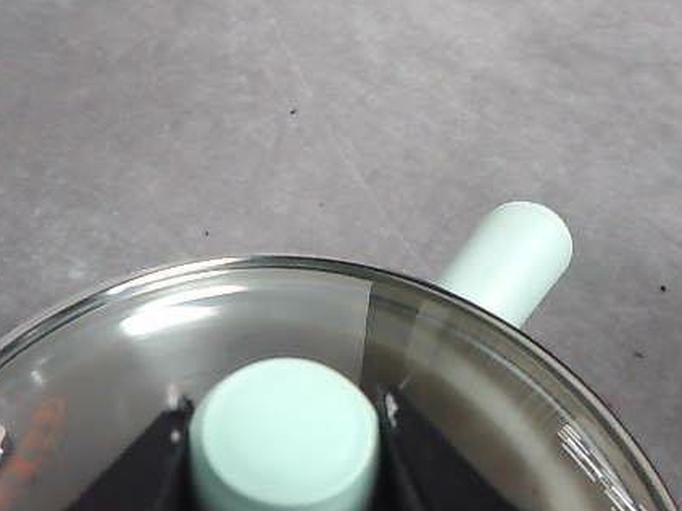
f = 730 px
<question>Between the spot at (x=150, y=228) and the lid knob at pixel (x=284, y=453), what's the distance? (in mm)</question>
<answer>300mm</answer>
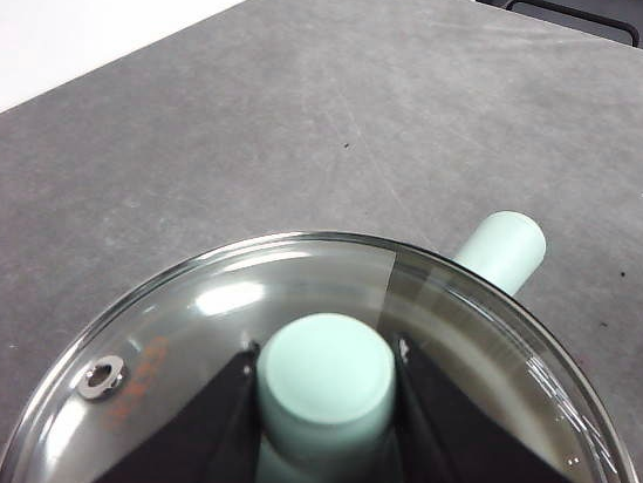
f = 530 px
<question>Between the spot at (x=470, y=178) and the spot at (x=562, y=60), what's the distance? (in mm)</question>
<answer>246mm</answer>
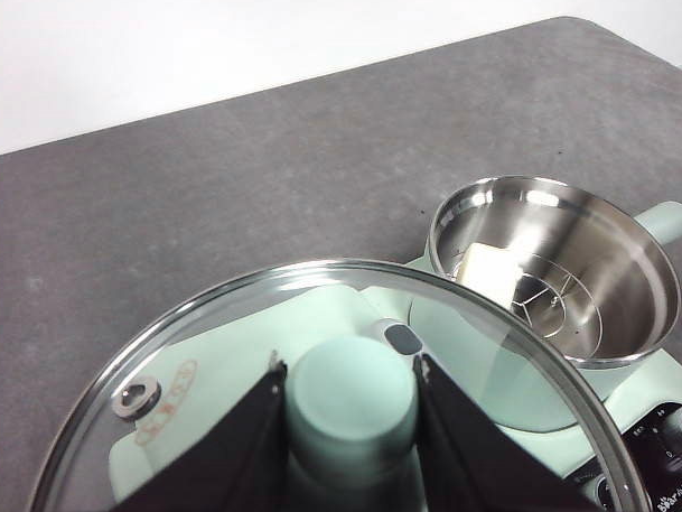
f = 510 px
<question>Between the spot at (x=57, y=324) and the smooth off-white bun at pixel (x=492, y=269), what's the distance? (in mm)</question>
<answer>350mm</answer>
